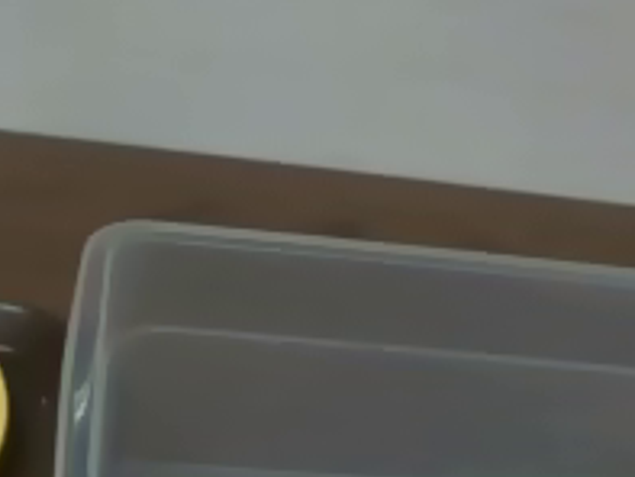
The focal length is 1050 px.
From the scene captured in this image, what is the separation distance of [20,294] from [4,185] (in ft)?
0.362

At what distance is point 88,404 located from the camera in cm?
23.1

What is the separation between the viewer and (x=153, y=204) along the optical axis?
0.551 m

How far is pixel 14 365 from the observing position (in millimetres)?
392

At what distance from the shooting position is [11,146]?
22.92 inches

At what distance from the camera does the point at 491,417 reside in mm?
354

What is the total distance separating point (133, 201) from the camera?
54.7 cm

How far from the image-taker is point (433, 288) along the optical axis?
32.3 cm

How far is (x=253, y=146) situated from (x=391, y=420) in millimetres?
301

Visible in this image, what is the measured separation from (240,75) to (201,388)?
30.4cm

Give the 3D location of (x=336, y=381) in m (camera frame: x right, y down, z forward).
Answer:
(0.005, 0.046, 0.339)

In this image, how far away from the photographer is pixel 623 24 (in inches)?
23.92

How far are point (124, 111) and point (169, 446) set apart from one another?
0.302 m

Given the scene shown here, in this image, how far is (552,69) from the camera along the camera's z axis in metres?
0.616

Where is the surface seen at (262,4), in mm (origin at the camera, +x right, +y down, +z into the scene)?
(-32, -128, 583)

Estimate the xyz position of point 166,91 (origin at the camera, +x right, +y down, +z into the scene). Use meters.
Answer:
(-0.089, -0.084, 0.601)

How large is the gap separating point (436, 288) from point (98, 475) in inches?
5.56
